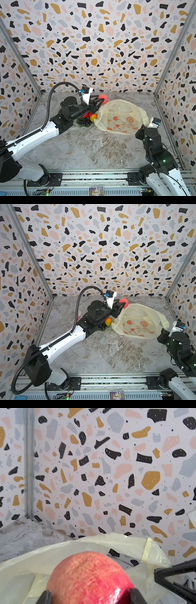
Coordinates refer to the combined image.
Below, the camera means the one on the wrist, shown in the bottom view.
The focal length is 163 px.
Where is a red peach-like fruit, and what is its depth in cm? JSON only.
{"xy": [89, 581], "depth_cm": 8.6}
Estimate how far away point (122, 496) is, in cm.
61.5
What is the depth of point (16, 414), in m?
0.59
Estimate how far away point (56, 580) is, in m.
0.09
